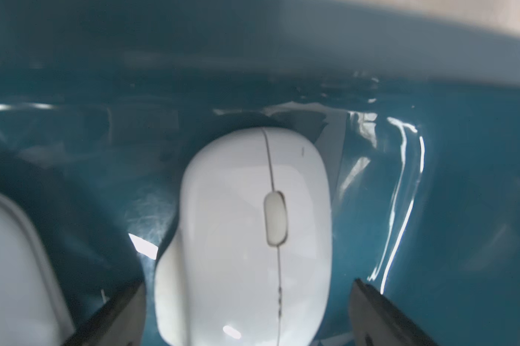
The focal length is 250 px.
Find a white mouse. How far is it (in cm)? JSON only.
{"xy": [242, 274], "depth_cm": 7.6}
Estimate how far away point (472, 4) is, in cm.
10.7
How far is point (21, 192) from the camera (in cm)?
7.2
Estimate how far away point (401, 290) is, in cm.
13.6
